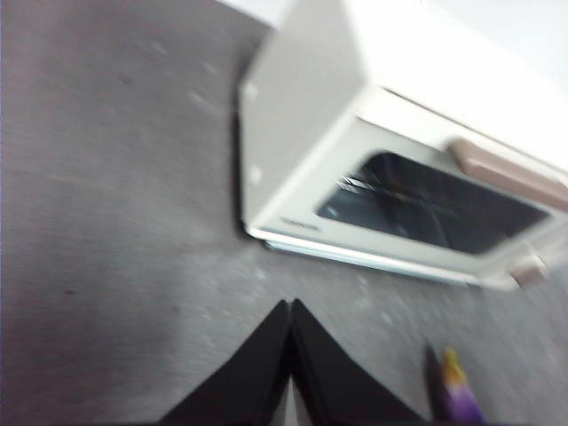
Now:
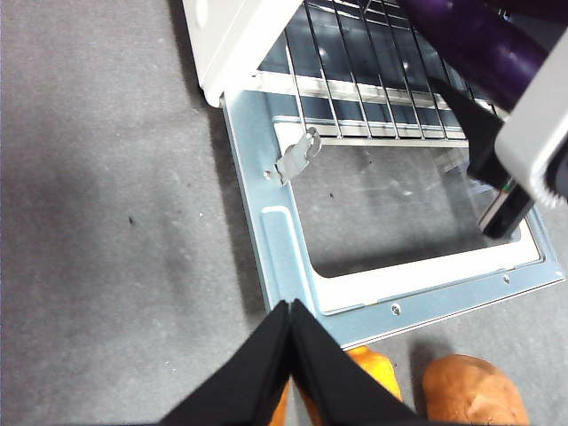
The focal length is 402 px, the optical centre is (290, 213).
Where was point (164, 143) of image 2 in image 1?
[211, 257]
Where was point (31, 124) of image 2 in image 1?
[127, 231]
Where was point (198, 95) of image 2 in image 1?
[240, 229]
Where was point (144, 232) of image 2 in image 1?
[184, 317]
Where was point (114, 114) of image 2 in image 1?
[181, 233]
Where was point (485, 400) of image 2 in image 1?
out of view
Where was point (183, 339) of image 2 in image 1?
hidden
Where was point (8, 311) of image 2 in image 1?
[79, 354]
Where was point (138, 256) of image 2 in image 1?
[176, 335]
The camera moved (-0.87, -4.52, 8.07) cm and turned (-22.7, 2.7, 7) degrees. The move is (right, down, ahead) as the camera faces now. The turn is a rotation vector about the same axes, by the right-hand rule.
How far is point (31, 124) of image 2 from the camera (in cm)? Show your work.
In image 1: (127, 231)
Lens distortion: small
With the camera's turn undone = (127, 231) rotated by (22.7, -2.7, -7) degrees = (88, 88)
Disparity in x = 88 − 31 = 57 px
Pixels from centre = 88 − 290 = -202 px
Depth = (focal length × move right − pixels from centre × move ahead) / disparity = (402 × (-0.87) − (-202) × 8.07) / 57 = (-349.74 − (-1630.14)) / 57 = 1280.4 / 57 = 22.5 cm
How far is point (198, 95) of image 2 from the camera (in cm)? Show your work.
In image 1: (240, 229)
Lens distortion: small
With the camera's turn undone = (240, 229) rotated by (22.7, -2.7, -7) degrees = (209, 71)
Disparity in y = 71 − 95 = -24 px
Pixels from centre = 71 − 213 = -142 px
Depth = (focal length × move down − pixels from centre × move ahead) / disparity = (402 × (-4.52) − (-142) × 8.07) / (-24) = (-1817.04 − (-1145.94)) / (-24) = -671.1 / (-24) = 28.0 cm
